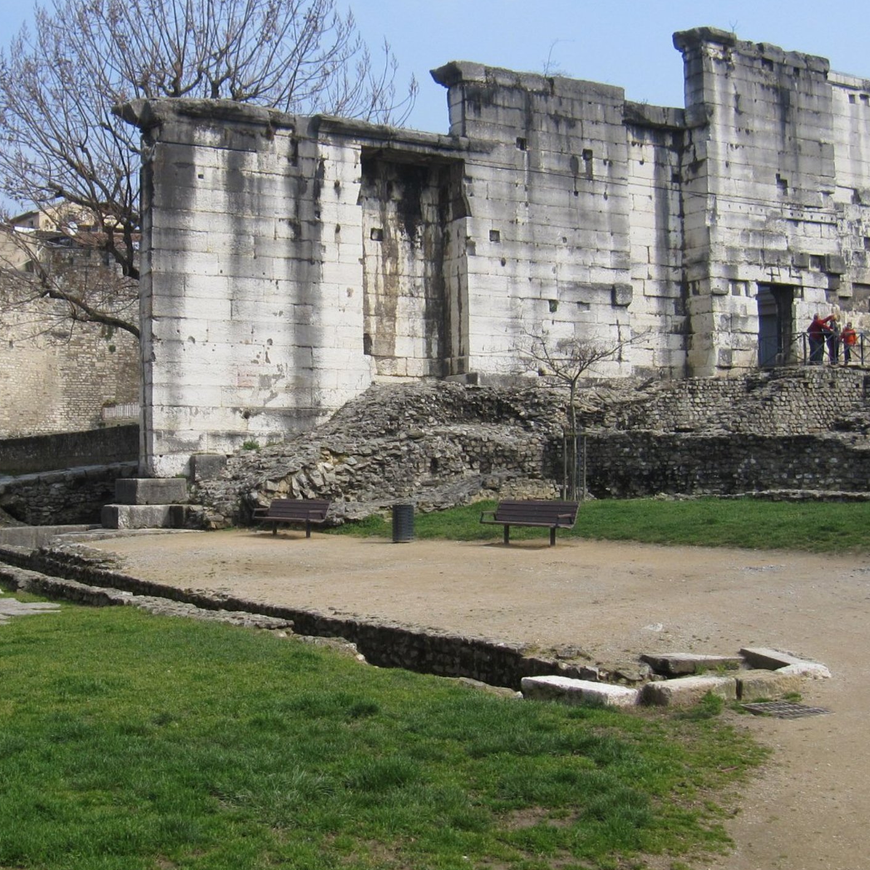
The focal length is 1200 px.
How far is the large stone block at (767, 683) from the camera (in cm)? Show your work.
Endpoints: (736, 685), (800, 683)
True size ≈ 35.7 cm
Size in pixels = sqrt((800 - 736)^2 + (685 - 683)^2) = 64 px
Distance from the camera = focal length * true size / size in pixels = 1200 * 35.7 / 64 = 669.4 cm
